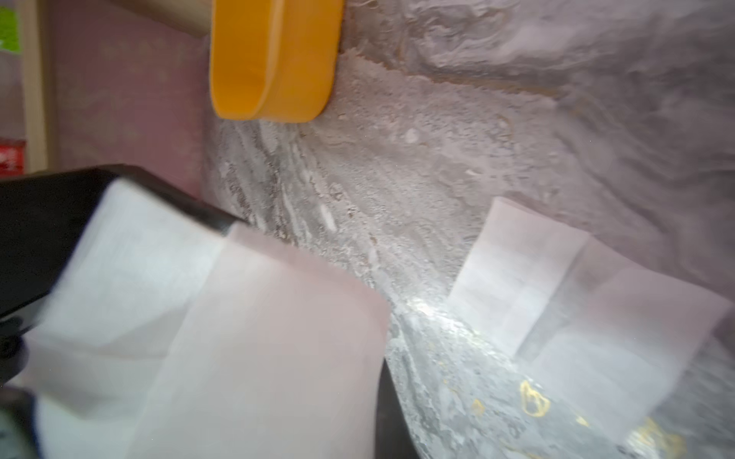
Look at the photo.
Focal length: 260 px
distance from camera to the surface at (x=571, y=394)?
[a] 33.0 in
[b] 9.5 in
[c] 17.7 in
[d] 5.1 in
d
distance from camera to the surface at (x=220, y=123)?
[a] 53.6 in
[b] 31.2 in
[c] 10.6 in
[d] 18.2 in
d
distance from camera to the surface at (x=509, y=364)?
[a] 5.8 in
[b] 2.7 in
a
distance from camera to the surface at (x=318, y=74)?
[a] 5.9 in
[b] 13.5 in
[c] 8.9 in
c
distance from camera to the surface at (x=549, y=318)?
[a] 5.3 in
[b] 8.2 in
a
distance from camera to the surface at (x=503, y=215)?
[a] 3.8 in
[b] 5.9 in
b
